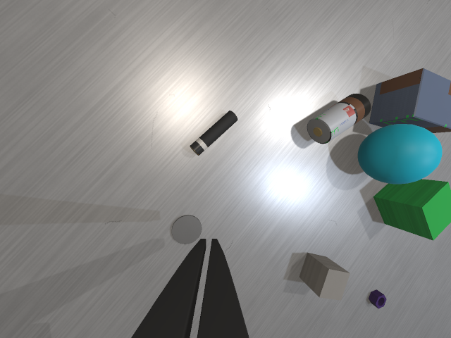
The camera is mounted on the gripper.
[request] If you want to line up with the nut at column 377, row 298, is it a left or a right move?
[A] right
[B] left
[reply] A
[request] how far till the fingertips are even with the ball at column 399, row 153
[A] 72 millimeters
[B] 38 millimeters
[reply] B
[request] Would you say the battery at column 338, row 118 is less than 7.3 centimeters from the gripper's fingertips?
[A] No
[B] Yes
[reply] A
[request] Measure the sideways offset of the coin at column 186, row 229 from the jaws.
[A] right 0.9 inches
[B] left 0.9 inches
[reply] B
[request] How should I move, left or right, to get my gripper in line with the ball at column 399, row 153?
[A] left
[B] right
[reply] B
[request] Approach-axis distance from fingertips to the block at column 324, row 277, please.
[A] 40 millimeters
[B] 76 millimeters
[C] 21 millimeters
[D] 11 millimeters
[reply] A
